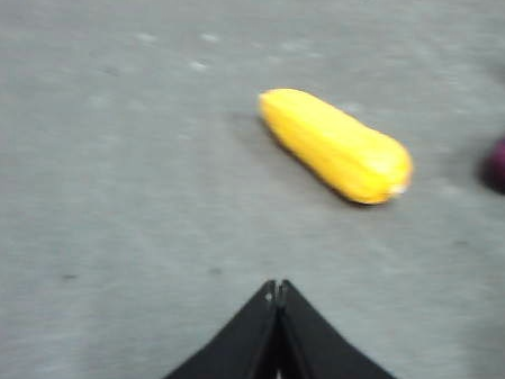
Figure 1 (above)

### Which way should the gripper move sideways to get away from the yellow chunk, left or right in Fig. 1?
Left

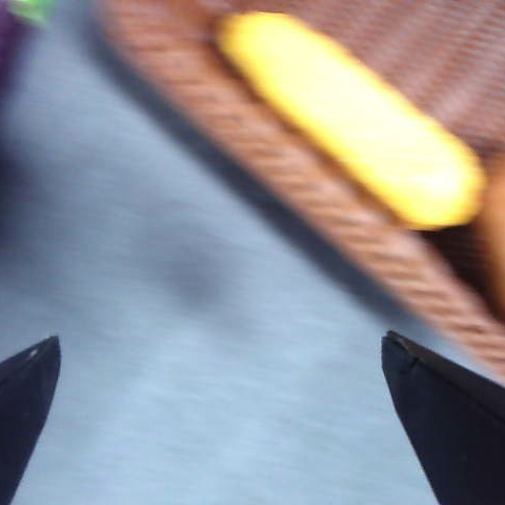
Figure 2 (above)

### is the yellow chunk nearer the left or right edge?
Right

